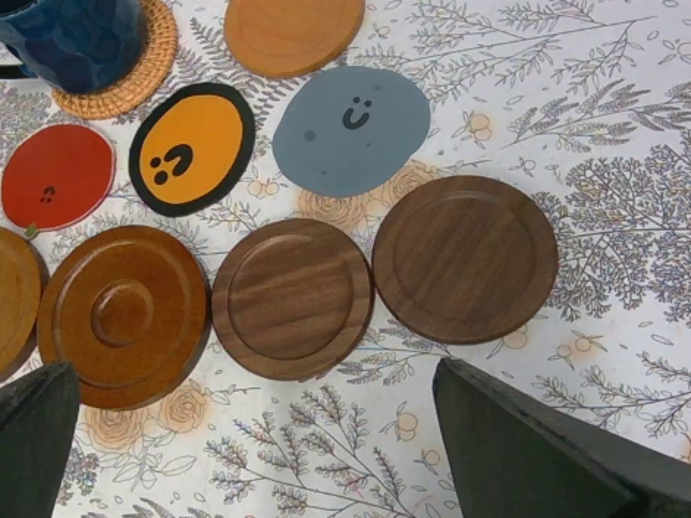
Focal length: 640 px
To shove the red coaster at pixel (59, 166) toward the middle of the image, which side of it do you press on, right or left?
left
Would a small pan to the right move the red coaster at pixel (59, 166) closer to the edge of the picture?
yes
